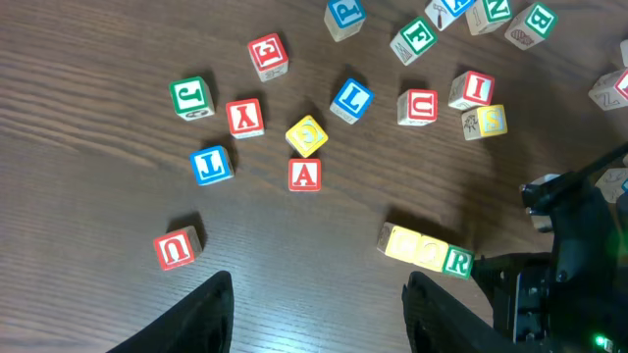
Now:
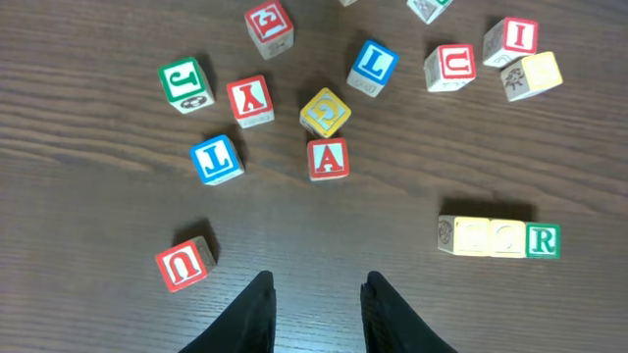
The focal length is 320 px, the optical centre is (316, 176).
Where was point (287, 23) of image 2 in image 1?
[283, 55]
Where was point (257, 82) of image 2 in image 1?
[252, 104]
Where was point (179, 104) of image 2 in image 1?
[184, 115]
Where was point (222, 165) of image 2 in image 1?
[215, 171]
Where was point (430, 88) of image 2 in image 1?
[399, 122]
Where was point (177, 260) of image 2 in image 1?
[170, 245]
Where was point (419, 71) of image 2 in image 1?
[393, 105]
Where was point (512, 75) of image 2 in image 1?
[469, 119]
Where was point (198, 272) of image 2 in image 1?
[187, 256]
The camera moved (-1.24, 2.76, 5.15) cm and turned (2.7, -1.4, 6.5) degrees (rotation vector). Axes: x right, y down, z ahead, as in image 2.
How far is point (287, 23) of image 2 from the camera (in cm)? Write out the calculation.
In image 1: (283, 55)
Lens distortion: small
Without the rotation = (283, 55) rotated by (-2.7, 1.4, -6.5) degrees = (279, 76)
Disparity in y = 76 - 23 = 53 px
Pixels from centre = 76 - 176 = -100 px
Depth = (focal length * move down - pixels from centre * move ahead) / disparity = (320 * 2.76 - (-100) * 5.15) / 53 = (883.2 - (-515)) / 53 = 1398.2 / 53 = 26.4 cm
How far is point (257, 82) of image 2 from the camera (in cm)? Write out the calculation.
In image 1: (252, 104)
Lens distortion: small
Without the rotation = (252, 104) rotated by (-2.7, 1.4, -6.5) degrees = (254, 127)
Disparity in y = 127 - 82 = 45 px
Pixels from centre = 127 - 176 = -49 px
Depth = (focal length * move down - pixels from centre * move ahead) / disparity = (320 * 2.76 - (-49) * 5.15) / 45 = (883.2 - (-252.35)) / 45 = 1135.55 / 45 = 25.2 cm
